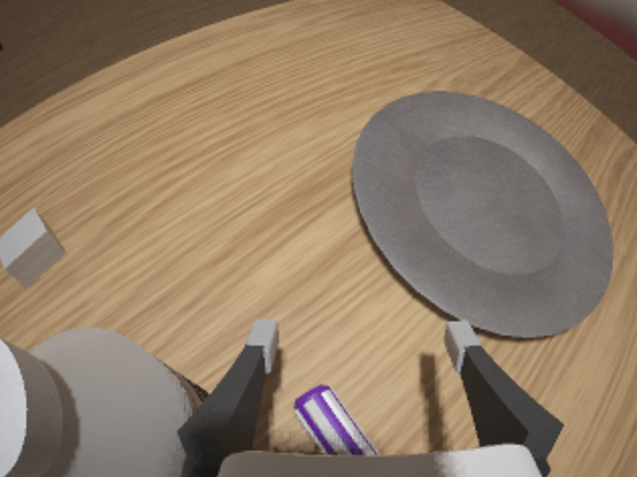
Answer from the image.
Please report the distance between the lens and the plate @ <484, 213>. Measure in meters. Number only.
0.282

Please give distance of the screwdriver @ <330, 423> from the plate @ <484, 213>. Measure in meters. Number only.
0.202

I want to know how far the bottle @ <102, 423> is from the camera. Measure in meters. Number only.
0.069

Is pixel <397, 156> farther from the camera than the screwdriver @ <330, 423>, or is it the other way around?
pixel <397, 156>

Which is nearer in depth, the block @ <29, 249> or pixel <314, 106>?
block @ <29, 249>

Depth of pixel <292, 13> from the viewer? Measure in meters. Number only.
0.426

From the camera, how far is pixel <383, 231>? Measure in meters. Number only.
0.251

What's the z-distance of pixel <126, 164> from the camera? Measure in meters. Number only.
0.277

